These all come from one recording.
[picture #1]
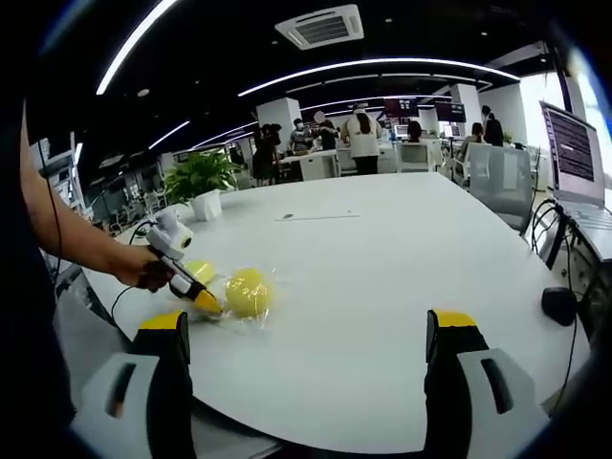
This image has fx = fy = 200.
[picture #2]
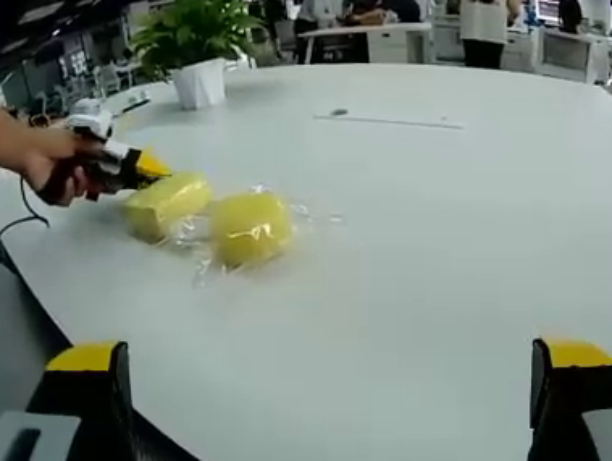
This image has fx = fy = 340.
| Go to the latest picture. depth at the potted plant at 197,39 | 74 cm |
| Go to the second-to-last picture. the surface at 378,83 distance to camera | 455 cm |
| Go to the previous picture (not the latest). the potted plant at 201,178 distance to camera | 77 cm |
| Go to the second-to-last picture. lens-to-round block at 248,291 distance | 30 cm |
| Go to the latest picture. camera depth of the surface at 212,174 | 50 cm |
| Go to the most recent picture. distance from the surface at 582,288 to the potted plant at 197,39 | 91 cm |
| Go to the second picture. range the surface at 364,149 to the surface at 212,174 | 23 cm |
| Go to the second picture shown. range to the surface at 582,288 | 22 cm |
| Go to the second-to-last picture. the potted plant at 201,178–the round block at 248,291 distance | 67 cm |
